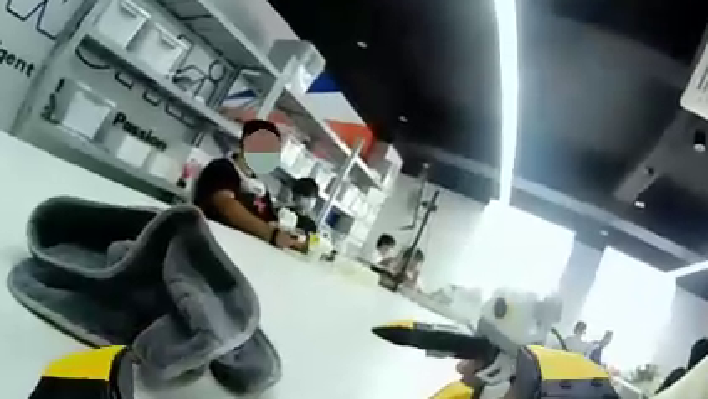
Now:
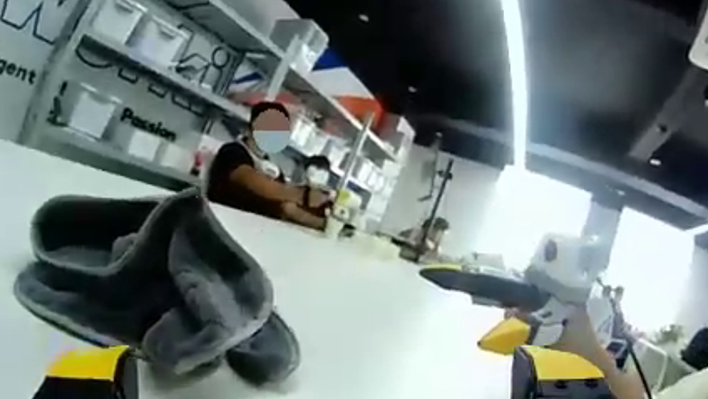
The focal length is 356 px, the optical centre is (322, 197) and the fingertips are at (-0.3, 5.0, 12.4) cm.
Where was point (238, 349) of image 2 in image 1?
[221, 360]
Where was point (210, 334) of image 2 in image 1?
[201, 342]
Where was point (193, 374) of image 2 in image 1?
[178, 380]
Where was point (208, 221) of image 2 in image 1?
[204, 236]
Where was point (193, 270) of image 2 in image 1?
[186, 280]
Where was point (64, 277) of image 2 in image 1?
[62, 277]
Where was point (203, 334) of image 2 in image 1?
[194, 341]
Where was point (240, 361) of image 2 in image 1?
[223, 371]
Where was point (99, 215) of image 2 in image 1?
[97, 219]
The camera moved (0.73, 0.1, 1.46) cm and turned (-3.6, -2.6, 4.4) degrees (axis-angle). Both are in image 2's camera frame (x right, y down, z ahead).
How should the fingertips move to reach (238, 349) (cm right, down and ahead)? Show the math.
Match in image 1: (221, 360)
Lens distortion: too large to triangulate
Depth by eye ~ 26.0 cm
Right of the camera ~ -6.7 cm
Down from the camera ~ 12.1 cm
From the fingertips = (right, down, depth) - fingertips = (-6.7, 12.1, 26.0) - (-0.3, 5.0, 12.4) = (-6.4, 7.1, 13.6) cm
Between the fingers? no
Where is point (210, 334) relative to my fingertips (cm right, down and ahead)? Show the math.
Match in image 1: (201, 342)
Lens distortion: significant, but it mostly cancels in the depth
Without the rotation = (201, 342) rotated by (3.6, 2.6, -4.4) degrees = (232, 323)
Shift in x = 232 - 210 = 22 px
Pixels from centre = 232 - 322 = -90 px
Depth = (focal length * move right - pixels from centre * move ahead) / shift = (356 * 0.73 - (-90) * 1.46) / 22 = (259.88 - (-131.4)) / 22 = 391.28 / 22 = 17.8 cm
Right of the camera ~ -6.2 cm
Down from the camera ~ 7.5 cm
From the fingertips = (right, down, depth) - fingertips = (-6.2, 7.5, 17.8) - (-0.3, 5.0, 12.4) = (-5.9, 2.5, 5.4) cm
Between the fingers? no
